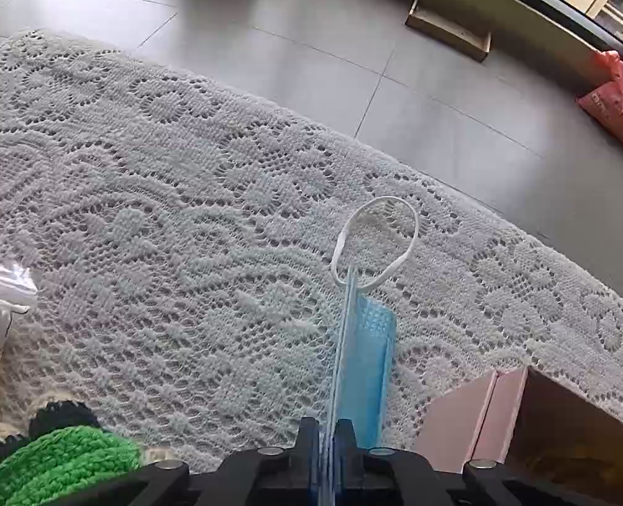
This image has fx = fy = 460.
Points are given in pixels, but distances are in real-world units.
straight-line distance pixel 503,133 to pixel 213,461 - 1272 mm
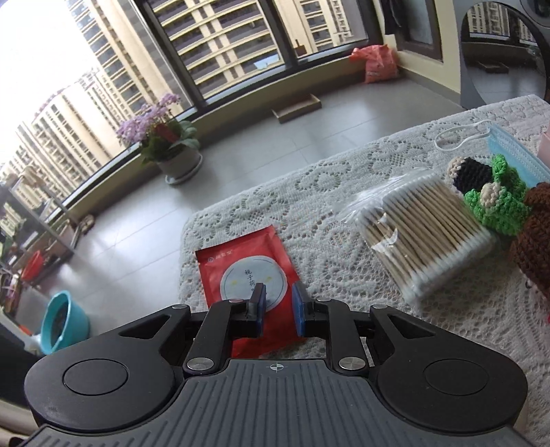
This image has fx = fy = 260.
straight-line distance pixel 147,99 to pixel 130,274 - 1155 mm
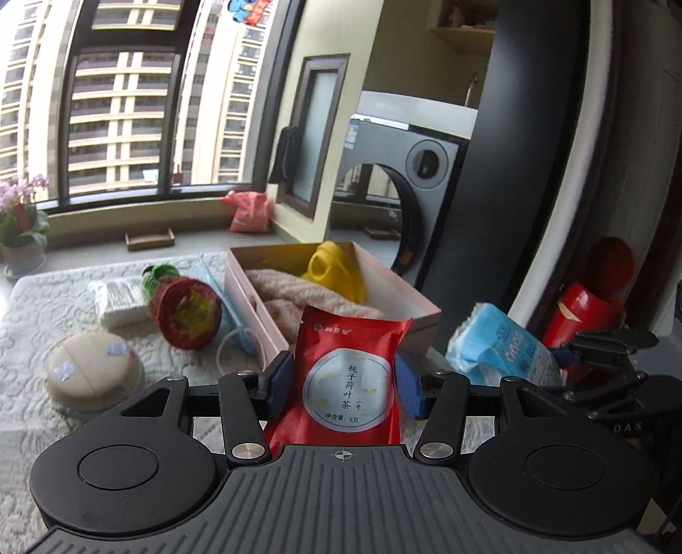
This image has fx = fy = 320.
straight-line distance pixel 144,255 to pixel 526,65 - 1894 mm
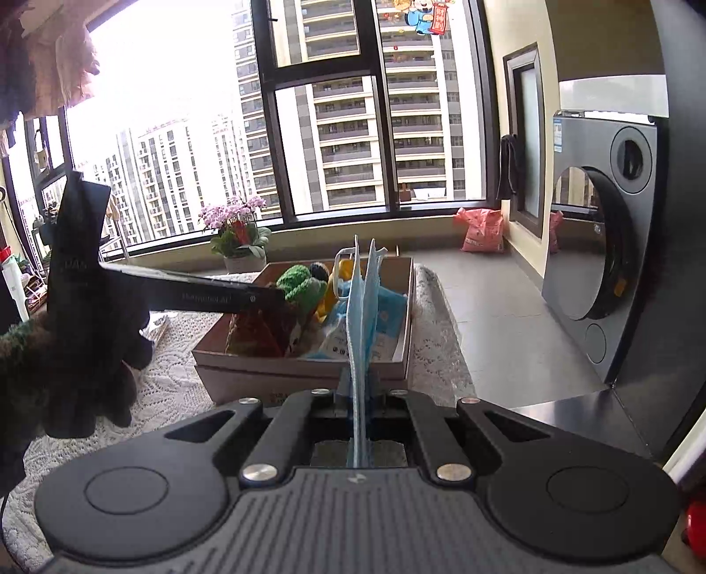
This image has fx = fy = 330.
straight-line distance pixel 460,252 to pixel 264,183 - 1339 mm
